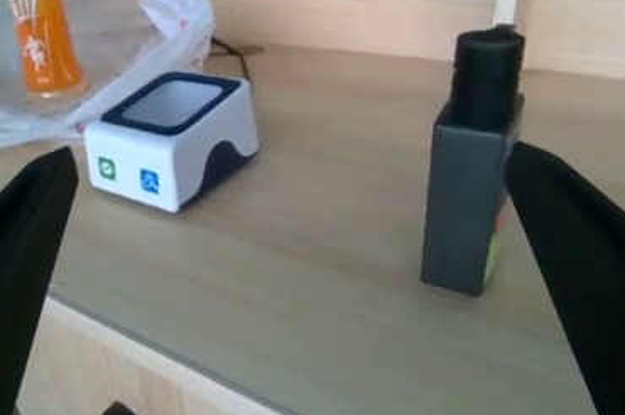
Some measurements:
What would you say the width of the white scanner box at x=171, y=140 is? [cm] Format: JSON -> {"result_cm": 14.3}
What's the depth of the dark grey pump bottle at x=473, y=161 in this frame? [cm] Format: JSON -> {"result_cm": 26.9}
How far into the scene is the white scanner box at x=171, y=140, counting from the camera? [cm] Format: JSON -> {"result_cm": 39.5}
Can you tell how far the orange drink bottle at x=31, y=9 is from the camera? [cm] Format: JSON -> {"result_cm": 61.2}
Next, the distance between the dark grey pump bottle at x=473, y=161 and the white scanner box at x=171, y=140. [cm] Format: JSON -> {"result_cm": 20.8}
